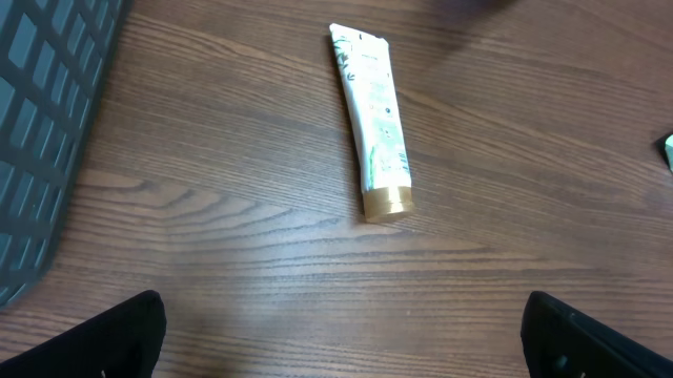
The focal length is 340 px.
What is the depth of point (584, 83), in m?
0.473
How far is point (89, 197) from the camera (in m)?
0.291
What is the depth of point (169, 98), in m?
0.325
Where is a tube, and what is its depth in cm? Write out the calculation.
Location: (361, 48)
Opposite edges: (352, 124), (398, 115)
Size in the image = sqrt((398 - 352)**2 + (124 - 115)**2) = 47 px
Real size ~ 4.9 cm
Depth = focal length * real size / size in the image = 340 * 4.9 / 47 = 35.4 cm
